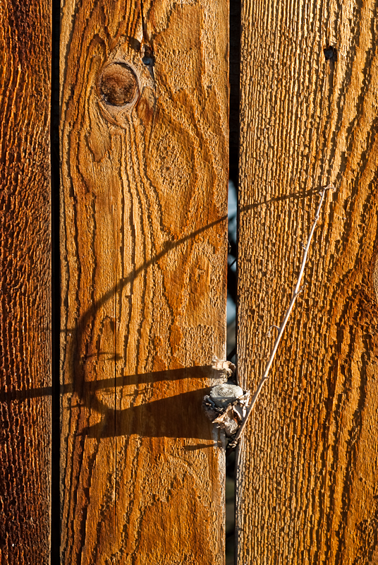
As the crow flies, the knot in wood at pixel column 118, row 84 to pixel column 53, row 66 is 6.4 centimeters.
Relative to the camera, the knot in wood at pixel column 118, row 84 sits at a depth of 45.4 centimeters.
From the lens, pixel column 162, row 15 is about 45.3 centimeters away.
The distance from the camera to pixel column 235, row 0 is 46.9 centimeters.
Pixel column 53, row 66 has a depth from the camera of 46.9 centimeters.
